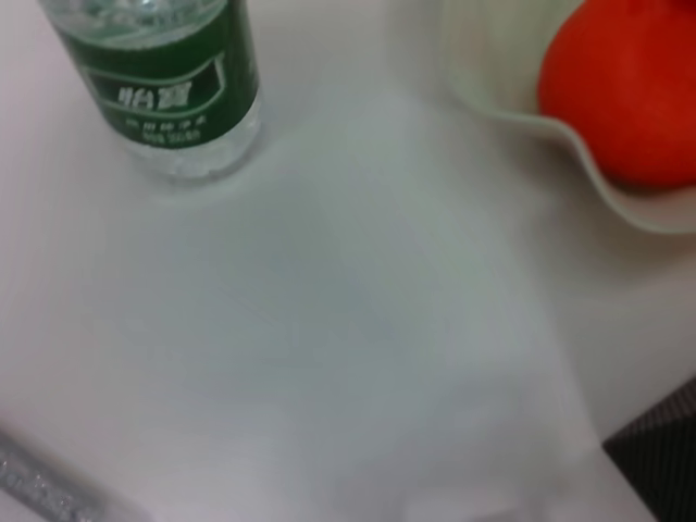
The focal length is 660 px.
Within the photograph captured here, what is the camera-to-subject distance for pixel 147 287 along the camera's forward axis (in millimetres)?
244

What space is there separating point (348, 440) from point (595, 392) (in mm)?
89

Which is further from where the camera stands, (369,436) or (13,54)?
(13,54)

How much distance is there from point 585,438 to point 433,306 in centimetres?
6.9

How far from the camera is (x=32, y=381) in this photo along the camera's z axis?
22.9 cm

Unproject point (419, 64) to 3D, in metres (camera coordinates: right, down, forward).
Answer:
(0.028, -0.086, 0.286)

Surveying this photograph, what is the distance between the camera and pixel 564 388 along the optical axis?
236 mm

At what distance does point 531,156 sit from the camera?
0.27 meters

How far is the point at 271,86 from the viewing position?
0.28 m

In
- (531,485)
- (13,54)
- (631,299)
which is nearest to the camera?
(531,485)

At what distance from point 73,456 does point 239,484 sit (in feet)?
0.18

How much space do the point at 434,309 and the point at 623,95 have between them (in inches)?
3.87

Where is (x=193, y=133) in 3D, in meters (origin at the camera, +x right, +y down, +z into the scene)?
(-0.056, -0.044, 0.227)

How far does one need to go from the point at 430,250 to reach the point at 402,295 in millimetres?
21

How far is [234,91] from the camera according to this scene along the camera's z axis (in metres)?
0.22

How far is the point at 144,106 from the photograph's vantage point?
210 millimetres

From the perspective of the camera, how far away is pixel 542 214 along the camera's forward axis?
0.856 feet

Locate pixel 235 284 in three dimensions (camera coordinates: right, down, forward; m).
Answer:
(-0.045, 0.008, 0.245)

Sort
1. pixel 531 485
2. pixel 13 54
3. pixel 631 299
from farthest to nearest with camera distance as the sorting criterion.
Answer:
pixel 13 54, pixel 631 299, pixel 531 485

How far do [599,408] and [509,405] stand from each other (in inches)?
1.25

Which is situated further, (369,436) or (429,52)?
(429,52)

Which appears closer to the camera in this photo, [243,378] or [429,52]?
[243,378]

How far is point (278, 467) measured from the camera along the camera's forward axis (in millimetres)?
222
